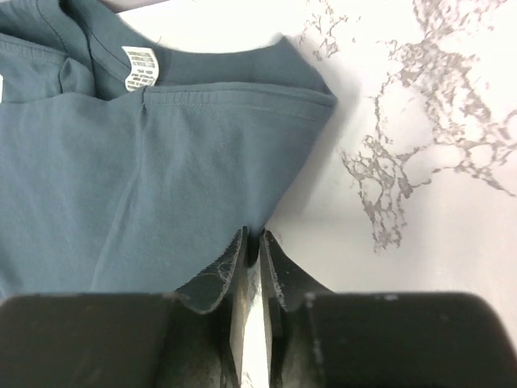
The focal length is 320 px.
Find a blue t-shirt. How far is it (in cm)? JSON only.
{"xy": [128, 187], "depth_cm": 18.5}
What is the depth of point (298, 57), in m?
0.156
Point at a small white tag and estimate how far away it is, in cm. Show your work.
Position in the image: (142, 58)
Opposite edges: (139, 48), (143, 86)
Span in the image = sqrt((143 - 139)**2 + (86 - 48)**2) = 38 px
Actual span ~ 2.2 cm
Distance = focal length * actual span / span in the image = 320 * 2.2 / 38 = 18.5 cm
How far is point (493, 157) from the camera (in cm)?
12.6
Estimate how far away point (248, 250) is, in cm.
15.7
